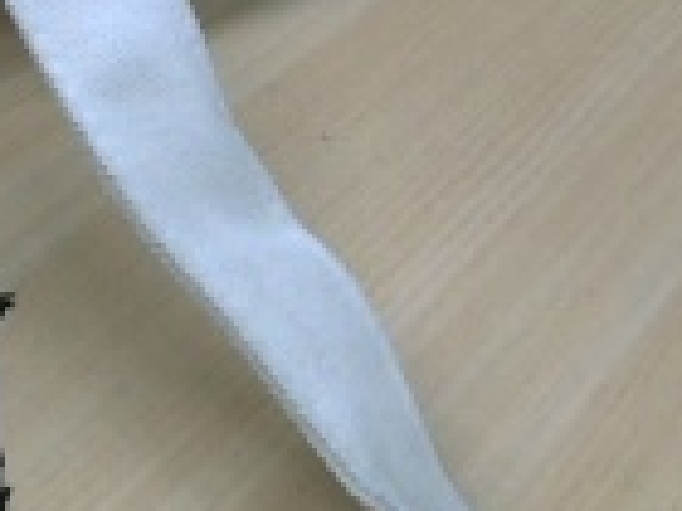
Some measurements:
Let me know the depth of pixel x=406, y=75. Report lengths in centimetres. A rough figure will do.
21 cm.
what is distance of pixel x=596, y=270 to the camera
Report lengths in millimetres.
187 mm.
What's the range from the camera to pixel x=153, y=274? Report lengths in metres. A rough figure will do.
0.17 m.
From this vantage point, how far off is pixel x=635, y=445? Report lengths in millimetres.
166 mm.
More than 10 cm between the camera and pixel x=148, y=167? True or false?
True.
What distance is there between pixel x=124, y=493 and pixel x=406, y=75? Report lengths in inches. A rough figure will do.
4 in.
